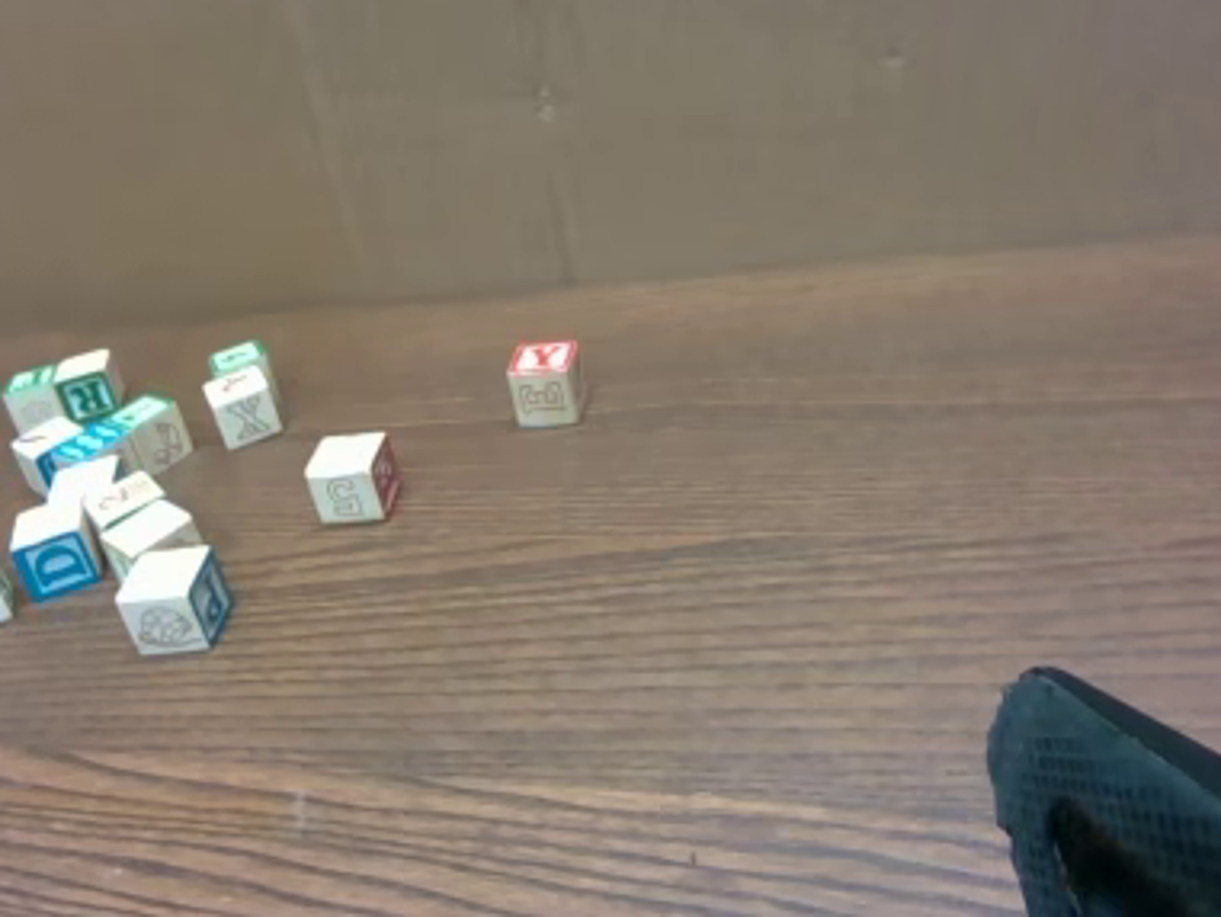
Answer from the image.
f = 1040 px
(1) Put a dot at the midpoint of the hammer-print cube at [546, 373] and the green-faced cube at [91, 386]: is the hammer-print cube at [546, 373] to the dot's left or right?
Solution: right
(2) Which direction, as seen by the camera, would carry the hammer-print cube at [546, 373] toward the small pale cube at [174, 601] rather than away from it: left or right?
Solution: left
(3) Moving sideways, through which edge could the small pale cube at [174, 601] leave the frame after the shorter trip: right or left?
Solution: left
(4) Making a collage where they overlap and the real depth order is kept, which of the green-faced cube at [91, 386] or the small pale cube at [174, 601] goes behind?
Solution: the green-faced cube
